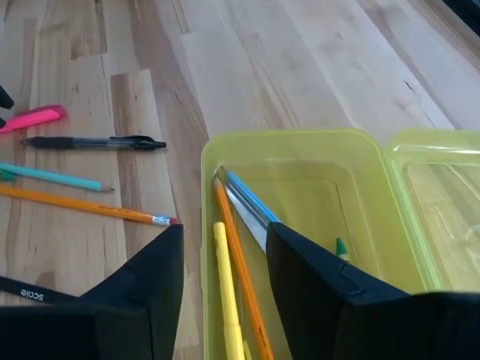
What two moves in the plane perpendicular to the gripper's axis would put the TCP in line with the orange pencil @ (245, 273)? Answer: 2.8 centimetres right, then 8.9 centimetres down
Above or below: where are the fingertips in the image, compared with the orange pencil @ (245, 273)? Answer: above
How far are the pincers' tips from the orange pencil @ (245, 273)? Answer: 13.8 centimetres
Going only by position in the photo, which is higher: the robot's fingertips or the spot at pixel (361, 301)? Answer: the robot's fingertips
